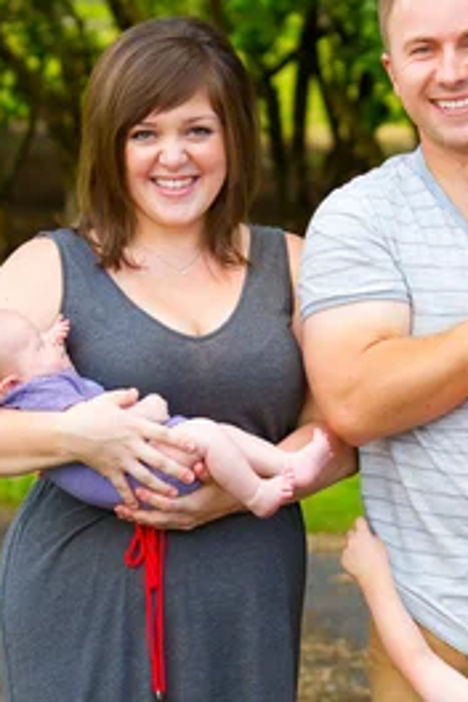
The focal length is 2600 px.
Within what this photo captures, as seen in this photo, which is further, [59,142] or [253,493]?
[59,142]

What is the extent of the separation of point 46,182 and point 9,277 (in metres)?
39.8

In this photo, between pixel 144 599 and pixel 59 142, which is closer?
pixel 144 599

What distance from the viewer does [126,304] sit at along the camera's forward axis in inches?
167

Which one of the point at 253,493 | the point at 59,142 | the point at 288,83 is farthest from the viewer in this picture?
the point at 288,83

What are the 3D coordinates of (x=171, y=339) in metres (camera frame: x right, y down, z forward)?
(-0.10, -0.02, 4.23)

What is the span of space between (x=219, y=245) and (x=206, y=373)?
9.2 inches

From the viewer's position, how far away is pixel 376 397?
13.4ft

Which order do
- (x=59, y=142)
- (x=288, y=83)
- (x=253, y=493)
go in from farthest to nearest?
(x=288, y=83) > (x=59, y=142) > (x=253, y=493)

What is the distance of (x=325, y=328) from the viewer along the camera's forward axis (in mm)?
4180

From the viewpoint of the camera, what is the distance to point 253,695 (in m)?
4.23

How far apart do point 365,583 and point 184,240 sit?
2.10ft

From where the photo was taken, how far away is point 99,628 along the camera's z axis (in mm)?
4221

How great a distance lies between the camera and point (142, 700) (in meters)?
4.21

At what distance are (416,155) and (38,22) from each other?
1028 inches

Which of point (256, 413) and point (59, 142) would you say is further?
point (59, 142)

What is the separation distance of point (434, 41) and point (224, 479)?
0.77 metres

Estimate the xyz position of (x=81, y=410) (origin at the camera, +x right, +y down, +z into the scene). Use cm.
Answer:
(-24, 9, 411)

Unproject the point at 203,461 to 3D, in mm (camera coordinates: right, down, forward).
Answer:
(-49, 175, 4116)

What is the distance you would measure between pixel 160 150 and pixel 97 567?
0.69m

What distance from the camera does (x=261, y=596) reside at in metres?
4.25

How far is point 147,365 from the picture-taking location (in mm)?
4220

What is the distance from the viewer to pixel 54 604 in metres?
4.26
